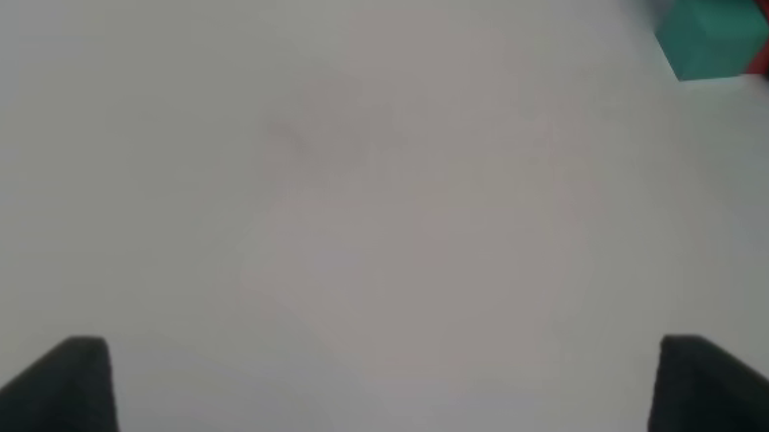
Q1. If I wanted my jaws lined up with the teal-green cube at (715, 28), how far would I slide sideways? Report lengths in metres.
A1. 0.190 m to the right

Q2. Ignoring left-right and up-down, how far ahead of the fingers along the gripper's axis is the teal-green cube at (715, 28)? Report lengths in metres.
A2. Roughly 0.344 m

